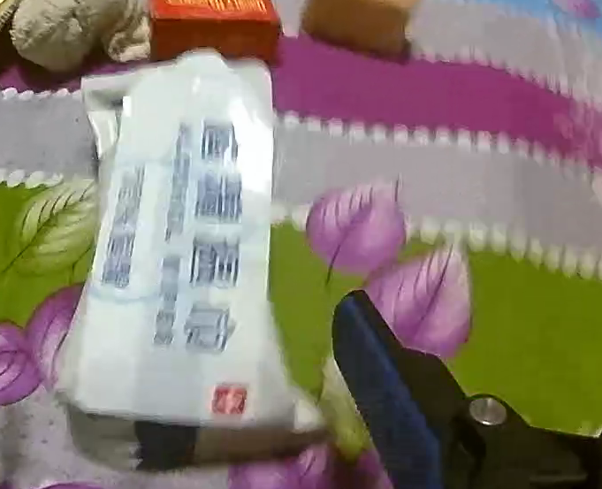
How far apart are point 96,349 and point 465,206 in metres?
0.136

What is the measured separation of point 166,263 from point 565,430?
13.6cm

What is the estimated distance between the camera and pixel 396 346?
0.102 meters

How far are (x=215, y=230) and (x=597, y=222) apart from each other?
0.162 metres

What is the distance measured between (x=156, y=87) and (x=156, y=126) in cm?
1.3

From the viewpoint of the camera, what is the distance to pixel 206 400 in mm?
116

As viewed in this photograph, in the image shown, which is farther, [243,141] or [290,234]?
[290,234]

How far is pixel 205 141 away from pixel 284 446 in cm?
8.5

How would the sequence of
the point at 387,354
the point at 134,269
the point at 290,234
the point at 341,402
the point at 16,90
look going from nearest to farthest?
the point at 387,354
the point at 134,269
the point at 341,402
the point at 290,234
the point at 16,90

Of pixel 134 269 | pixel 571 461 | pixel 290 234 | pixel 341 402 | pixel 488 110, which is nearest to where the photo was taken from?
pixel 571 461

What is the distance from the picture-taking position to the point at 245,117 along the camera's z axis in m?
0.142

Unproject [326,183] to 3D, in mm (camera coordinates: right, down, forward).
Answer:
(9, -21, 192)

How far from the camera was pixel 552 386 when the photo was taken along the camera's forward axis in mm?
162

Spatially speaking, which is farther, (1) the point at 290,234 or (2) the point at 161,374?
(1) the point at 290,234

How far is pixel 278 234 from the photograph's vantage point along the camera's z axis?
0.179m

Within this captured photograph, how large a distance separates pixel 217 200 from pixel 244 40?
10.7 centimetres

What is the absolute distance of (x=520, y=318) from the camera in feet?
0.565

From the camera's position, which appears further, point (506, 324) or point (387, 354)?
point (506, 324)

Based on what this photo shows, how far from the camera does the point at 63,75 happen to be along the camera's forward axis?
0.207 meters

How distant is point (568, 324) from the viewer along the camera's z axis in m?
0.175

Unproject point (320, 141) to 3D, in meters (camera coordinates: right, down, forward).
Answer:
(0.008, -0.038, 0.203)

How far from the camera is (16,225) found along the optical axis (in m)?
0.167

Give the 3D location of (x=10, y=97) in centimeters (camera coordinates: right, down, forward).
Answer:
(-12.0, -6.0, 19.8)
